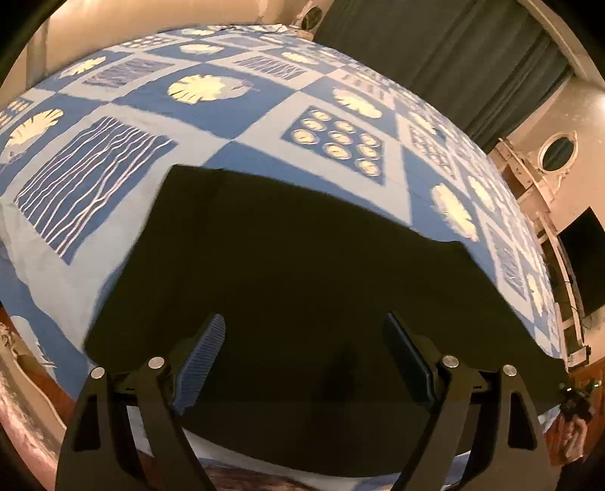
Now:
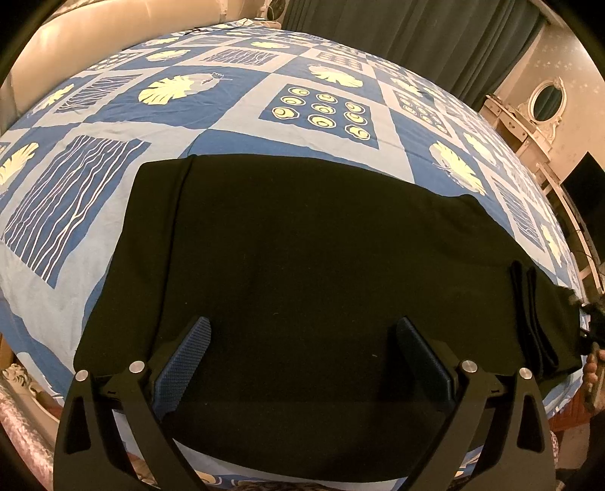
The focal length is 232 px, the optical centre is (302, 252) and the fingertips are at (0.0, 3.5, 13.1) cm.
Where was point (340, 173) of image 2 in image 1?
[346, 209]
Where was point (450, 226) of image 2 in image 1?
[439, 269]
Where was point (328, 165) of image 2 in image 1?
[335, 202]
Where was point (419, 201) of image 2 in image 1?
[413, 243]
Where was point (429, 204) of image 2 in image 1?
[421, 247]
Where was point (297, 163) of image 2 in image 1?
[308, 196]
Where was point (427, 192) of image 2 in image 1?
[419, 236]
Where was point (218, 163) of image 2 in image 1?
[243, 182]
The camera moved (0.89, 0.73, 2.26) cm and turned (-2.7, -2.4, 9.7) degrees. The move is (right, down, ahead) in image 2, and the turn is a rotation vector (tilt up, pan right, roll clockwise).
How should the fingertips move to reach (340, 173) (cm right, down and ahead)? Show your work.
Same point in image 1: (346, 209)
Lens distortion: too large to triangulate
Depth ≈ 15.4 cm
Right of the camera ≈ 2.6 cm
Down from the camera ≈ -5.5 cm
Offset = (right, down, depth) - fingertips = (2.6, -5.5, 15.4) - (0.0, 3.5, 13.1) = (2.6, -9.0, 2.3) cm
Between the fingers? no
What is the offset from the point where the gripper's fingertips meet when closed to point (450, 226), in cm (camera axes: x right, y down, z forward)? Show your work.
Same point in image 1: (439, 269)
Lens distortion: too large to triangulate
Depth ≈ 17.1 cm
Right of the camera ≈ 12.8 cm
Down from the camera ≈ -2.2 cm
Offset = (right, down, depth) - fingertips = (12.8, -2.2, 17.1) - (0.0, 3.5, 13.1) = (12.8, -5.7, 4.0) cm
Between the fingers? no
